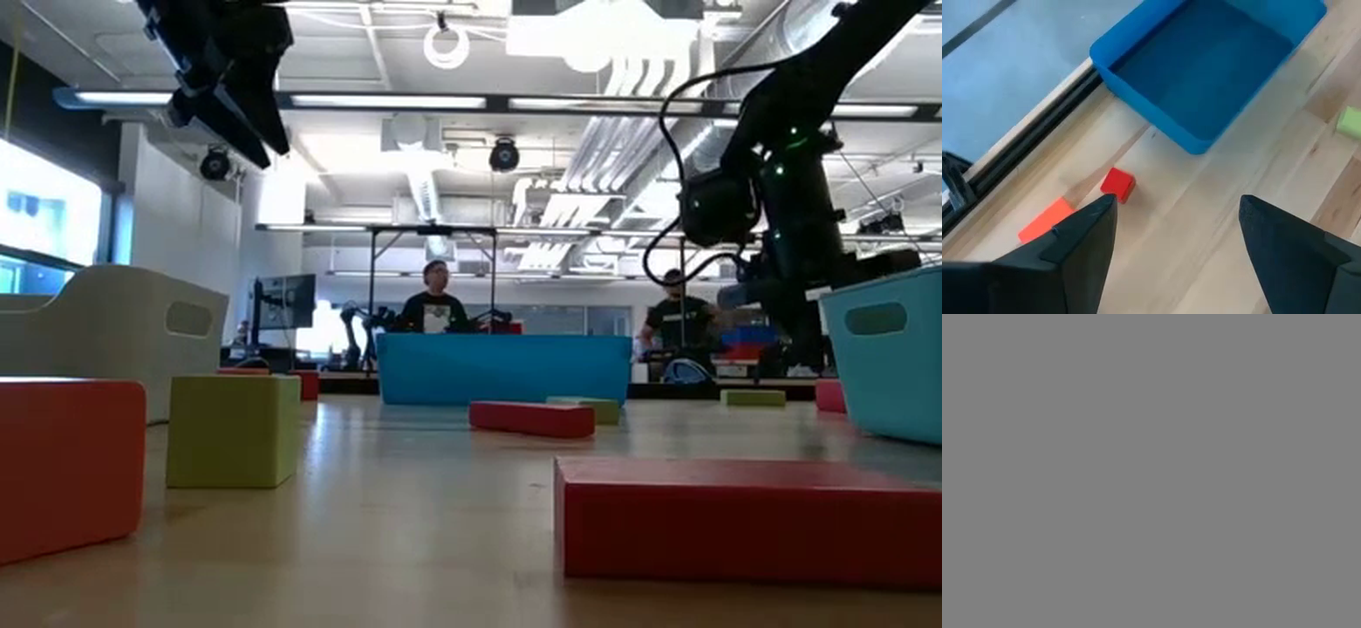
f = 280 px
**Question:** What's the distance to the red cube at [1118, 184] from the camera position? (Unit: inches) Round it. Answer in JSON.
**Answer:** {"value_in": 12}

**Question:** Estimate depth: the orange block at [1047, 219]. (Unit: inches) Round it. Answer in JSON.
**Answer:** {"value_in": 12}

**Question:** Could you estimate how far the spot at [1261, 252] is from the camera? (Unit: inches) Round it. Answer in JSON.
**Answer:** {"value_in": 3}

